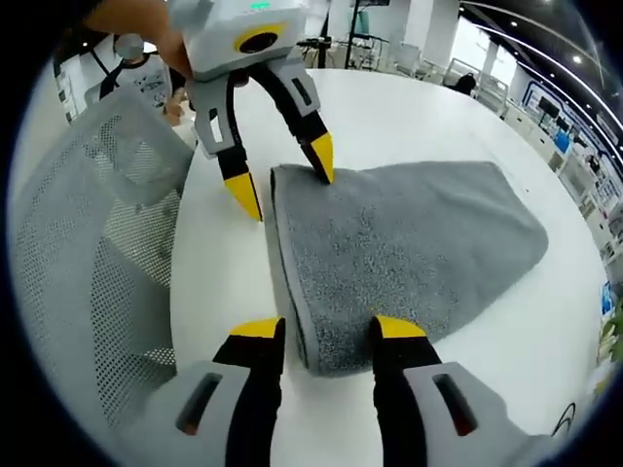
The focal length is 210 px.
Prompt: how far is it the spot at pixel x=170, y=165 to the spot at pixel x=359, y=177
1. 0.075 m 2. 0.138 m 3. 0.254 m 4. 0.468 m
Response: 3

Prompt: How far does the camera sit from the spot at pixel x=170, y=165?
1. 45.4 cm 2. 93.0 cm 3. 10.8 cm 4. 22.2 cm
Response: 4

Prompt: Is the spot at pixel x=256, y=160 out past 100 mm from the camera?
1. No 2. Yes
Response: 2

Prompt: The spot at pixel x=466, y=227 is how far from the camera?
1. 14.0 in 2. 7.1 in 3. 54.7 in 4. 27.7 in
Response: 2

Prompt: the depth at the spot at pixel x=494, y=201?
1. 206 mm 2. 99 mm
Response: 1

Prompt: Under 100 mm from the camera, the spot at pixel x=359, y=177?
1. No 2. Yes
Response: 1

